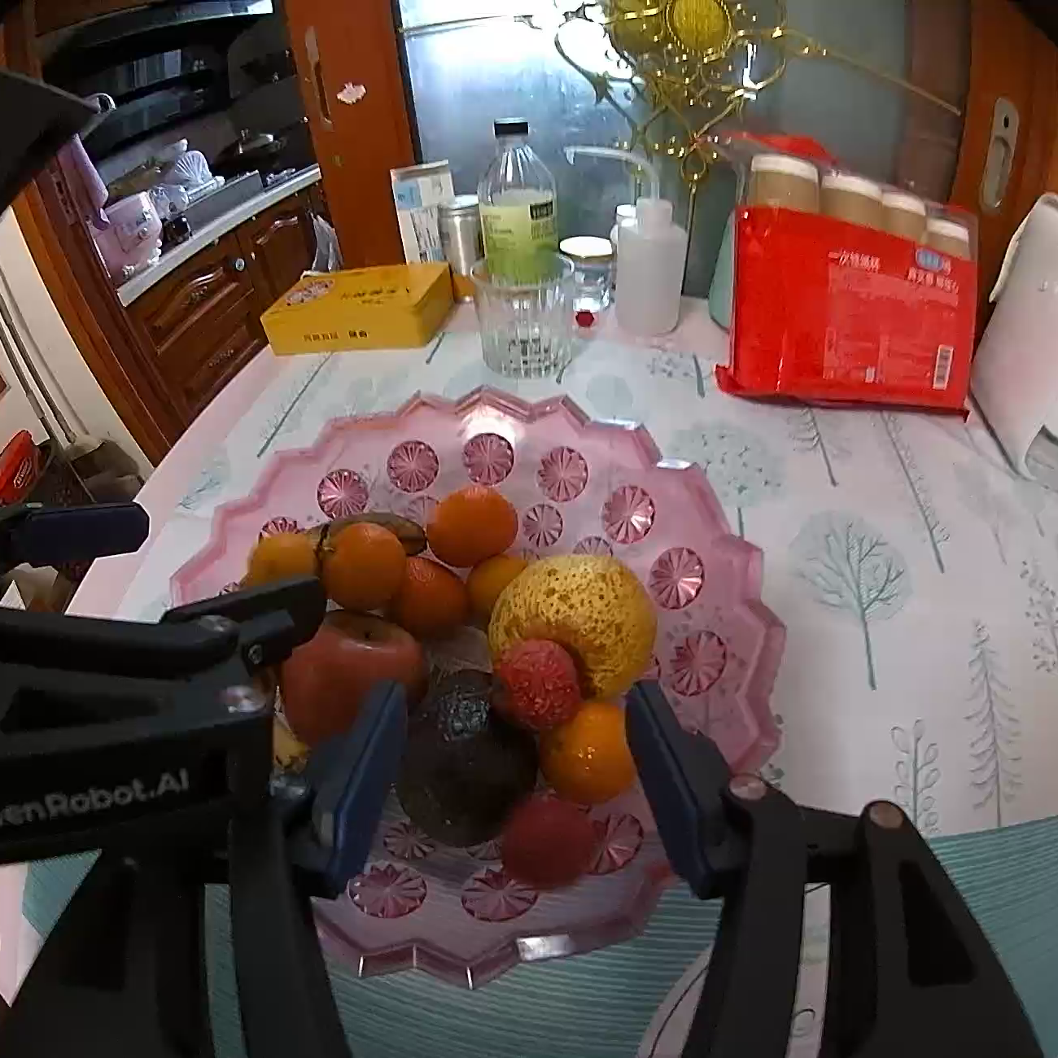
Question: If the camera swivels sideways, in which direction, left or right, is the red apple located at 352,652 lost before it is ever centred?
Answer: right

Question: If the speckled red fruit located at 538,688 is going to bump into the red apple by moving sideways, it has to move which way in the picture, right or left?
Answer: left

